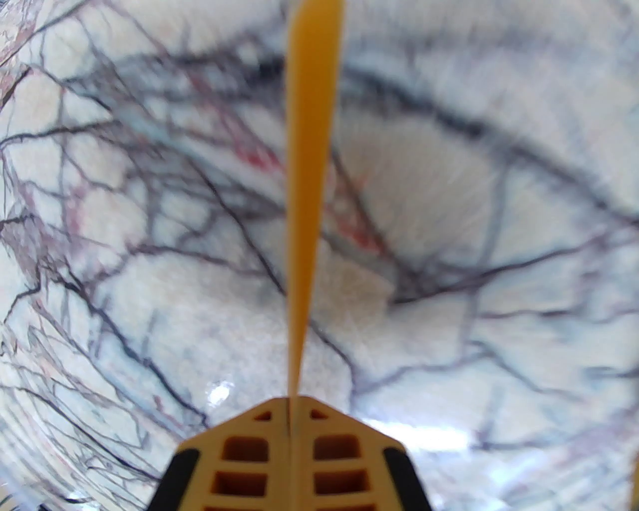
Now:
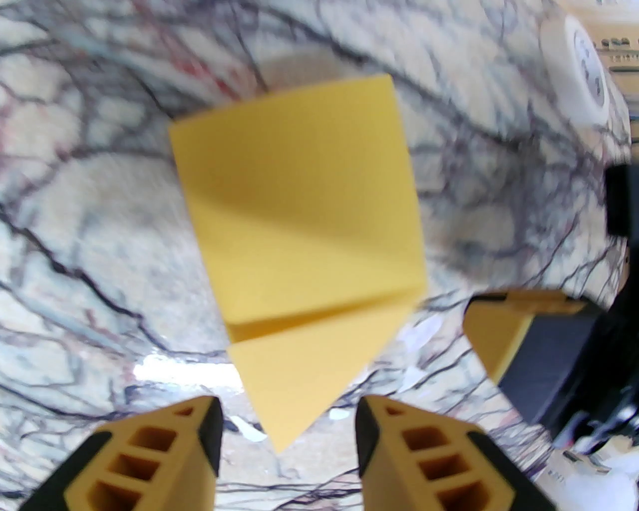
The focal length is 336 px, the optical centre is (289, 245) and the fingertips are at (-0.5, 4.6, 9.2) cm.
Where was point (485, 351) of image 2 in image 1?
out of view
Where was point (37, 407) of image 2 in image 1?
[106, 453]
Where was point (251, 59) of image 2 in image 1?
[329, 143]
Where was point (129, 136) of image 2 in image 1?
[193, 237]
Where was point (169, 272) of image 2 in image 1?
[235, 384]
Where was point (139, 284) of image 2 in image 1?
[204, 388]
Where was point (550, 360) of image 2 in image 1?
out of view
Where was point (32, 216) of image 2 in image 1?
[106, 300]
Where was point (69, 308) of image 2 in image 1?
[139, 389]
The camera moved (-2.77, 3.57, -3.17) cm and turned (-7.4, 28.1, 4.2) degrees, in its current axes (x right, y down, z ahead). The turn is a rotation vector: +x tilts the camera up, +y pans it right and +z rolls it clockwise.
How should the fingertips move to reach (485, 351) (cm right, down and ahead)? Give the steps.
Same point in image 1: out of view, so can't triangulate
Estimated depth ≈ 12.9 cm
Right of the camera ≈ 9.2 cm
Down from the camera ≈ 4.9 cm
From the fingertips = (right, down, depth) - fingertips = (9.2, 4.9, 12.9) - (-0.5, 4.6, 9.2) = (9.7, 0.3, 3.7) cm
Would closing now pinch that exact spot? no
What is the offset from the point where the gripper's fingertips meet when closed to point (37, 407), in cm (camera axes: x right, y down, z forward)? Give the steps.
Same point in image 1: (106, 453)
Lens distortion: too large to triangulate
Estimated depth ≈ 13.9 cm
Right of the camera ≈ -15.7 cm
Down from the camera ≈ 10.1 cm
From the fingertips = (right, down, depth) - fingertips = (-15.7, 10.1, 13.9) - (-0.5, 4.6, 9.2) = (-15.2, 5.5, 4.7) cm
Would closing now pinch that exact spot? no
